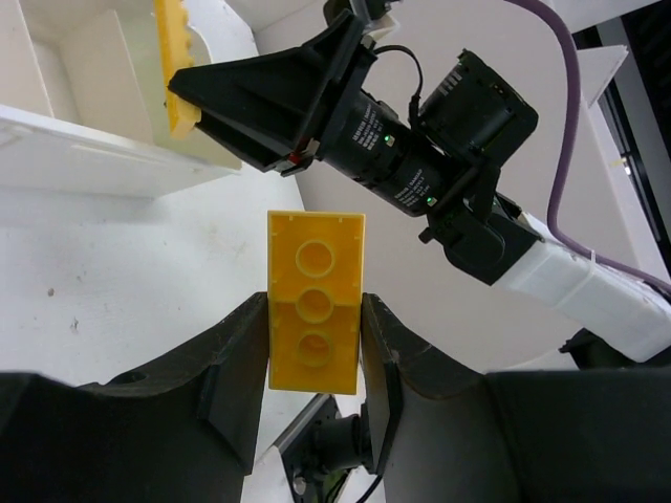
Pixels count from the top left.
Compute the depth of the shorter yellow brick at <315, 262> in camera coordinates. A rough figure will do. It's roughly 0.13 m from the lens.
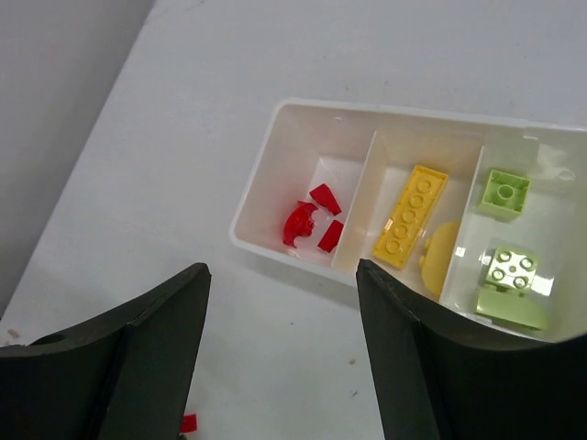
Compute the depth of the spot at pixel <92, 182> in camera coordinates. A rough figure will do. It's roughly 0.56 m from the lens.
